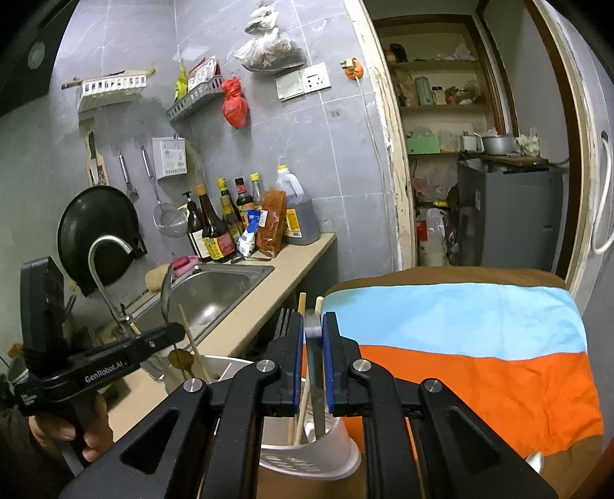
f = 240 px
Depth to the point at (421, 259), please. Measure in cm. A rough figure will do. Format: JSON
Answer: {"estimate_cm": 156}
Camera distance of the point at (112, 279), in cm? A rough figure will do. Format: JSON
Answer: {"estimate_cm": 56}
Check whether the point at (168, 106) lies at a greater depth than the point at (418, 186). Format: JSON
Answer: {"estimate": false}
How far is the point at (229, 265) from where the picture was taken, in cm? A rough figure will do. Format: JSON
Answer: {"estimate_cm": 73}
What depth would a depth sensor at the camera report for the point at (182, 149), in cm? A rough figure will do. Format: JSON
Answer: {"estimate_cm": 72}
